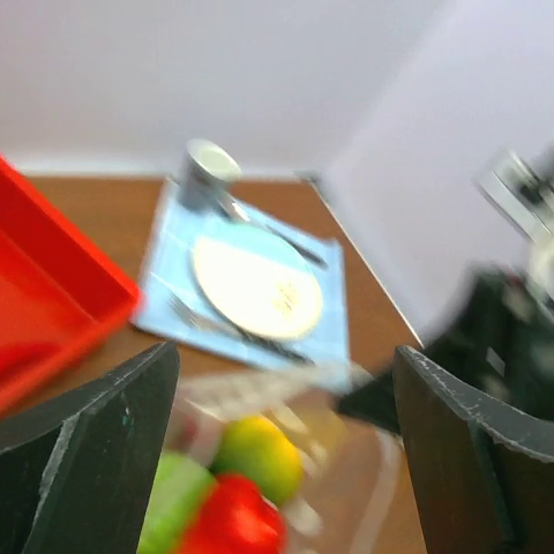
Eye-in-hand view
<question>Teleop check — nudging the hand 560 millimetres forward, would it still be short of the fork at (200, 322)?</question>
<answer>No.</answer>
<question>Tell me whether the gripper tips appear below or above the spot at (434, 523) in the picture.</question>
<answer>Above.</answer>
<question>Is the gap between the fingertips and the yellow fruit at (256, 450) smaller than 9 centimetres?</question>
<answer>No.</answer>
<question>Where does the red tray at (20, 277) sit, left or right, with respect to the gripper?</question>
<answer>Left.</answer>
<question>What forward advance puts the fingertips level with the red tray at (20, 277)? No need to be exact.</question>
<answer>24 centimetres.</answer>
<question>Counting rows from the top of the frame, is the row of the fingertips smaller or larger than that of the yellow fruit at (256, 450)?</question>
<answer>Smaller.</answer>
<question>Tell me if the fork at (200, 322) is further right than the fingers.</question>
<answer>No.</answer>
